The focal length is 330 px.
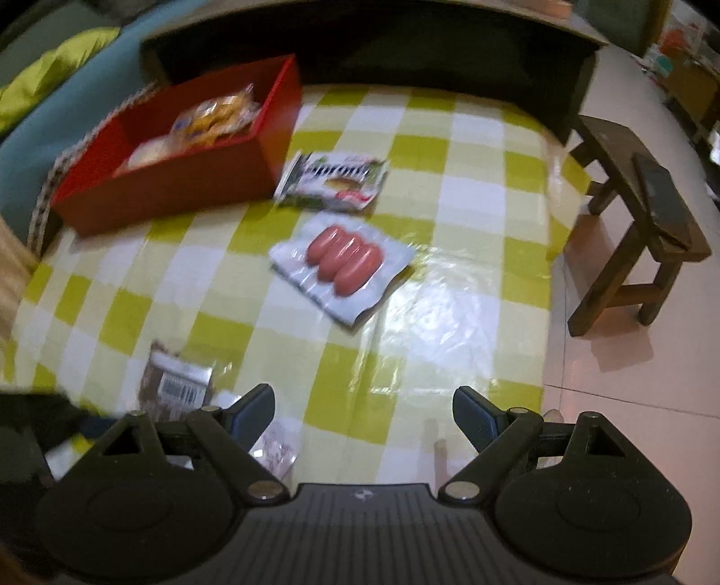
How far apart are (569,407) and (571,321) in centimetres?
14.4

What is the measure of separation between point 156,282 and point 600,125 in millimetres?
642

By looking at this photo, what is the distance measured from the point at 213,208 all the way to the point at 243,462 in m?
0.288

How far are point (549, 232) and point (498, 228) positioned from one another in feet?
0.155

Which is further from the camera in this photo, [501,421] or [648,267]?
[648,267]

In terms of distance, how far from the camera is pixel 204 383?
0.708 feet

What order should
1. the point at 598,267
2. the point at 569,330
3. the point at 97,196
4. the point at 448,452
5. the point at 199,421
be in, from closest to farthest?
1. the point at 199,421
2. the point at 448,452
3. the point at 97,196
4. the point at 569,330
5. the point at 598,267

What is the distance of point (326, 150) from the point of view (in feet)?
1.004

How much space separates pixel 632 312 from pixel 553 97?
437 millimetres

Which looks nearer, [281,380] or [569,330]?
[281,380]

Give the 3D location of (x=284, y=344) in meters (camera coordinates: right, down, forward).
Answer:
(-0.054, 0.023, 0.227)

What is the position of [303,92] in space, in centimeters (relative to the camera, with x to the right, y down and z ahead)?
(-8.0, -29.5, 37.4)

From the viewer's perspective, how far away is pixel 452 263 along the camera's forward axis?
0.776 feet

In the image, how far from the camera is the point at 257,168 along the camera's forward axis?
0.821ft

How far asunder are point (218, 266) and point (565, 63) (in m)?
0.425

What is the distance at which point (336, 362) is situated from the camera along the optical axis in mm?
218

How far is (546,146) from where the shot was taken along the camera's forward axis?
30.2 cm

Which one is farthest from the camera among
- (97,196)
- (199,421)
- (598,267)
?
(598,267)

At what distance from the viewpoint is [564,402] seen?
0.447 m

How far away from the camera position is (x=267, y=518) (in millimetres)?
47

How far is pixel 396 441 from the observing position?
194 millimetres

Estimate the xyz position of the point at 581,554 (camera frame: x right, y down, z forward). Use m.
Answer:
(0.034, 0.037, 0.033)

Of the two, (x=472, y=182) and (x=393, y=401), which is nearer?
(x=393, y=401)
